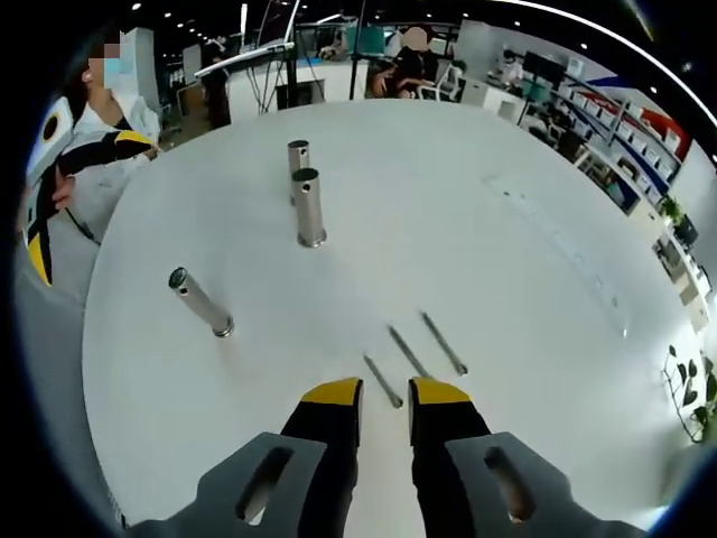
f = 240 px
From the viewpoint of this shot, is the point at <552, 337> under 400 mm away?
Options: No | Yes
Answer: Yes
From the viewpoint of this shot, is the table at <202, 202> under 100 mm away?
Options: No | Yes
Answer: No
From the viewpoint of this shot, is the point at <195, 249> under 100 mm away?
Options: Yes | No
Answer: No
From the viewpoint of this shot, is the point at <198, 127> under 5000 mm away?
Options: No | Yes
Answer: Yes
From the viewpoint of this shot, is the point at <189, 371> under 200 mm away?
Options: Yes | No
Answer: Yes
From the viewpoint of this shot, is the point at <536, 121> under 2000 mm away?
Options: No | Yes
Answer: No
For the point at <409, 170> and the point at <296, 244>, whose distance to the camera is larger?
Options: the point at <409, 170> | the point at <296, 244>
Answer: the point at <409, 170>
